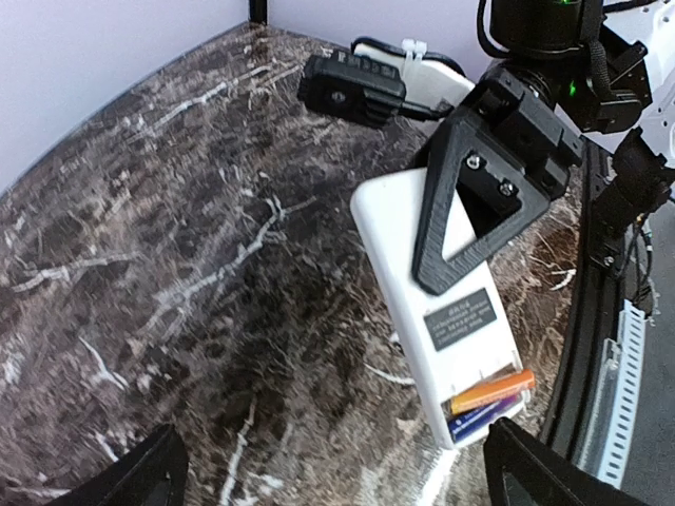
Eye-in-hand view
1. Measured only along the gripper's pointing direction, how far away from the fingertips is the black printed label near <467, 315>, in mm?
67 mm
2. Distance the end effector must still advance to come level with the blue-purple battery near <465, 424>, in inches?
1.5 in
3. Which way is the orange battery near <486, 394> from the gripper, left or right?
right
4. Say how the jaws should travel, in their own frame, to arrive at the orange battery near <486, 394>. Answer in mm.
68 mm right, then 29 mm down, then 43 mm forward
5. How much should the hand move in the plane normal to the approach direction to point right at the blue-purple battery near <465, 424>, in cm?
5.9 cm right, then 4.2 cm down
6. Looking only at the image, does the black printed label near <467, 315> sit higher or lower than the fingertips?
higher
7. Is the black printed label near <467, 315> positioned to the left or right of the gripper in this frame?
right
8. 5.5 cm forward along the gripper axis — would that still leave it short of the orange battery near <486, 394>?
nope
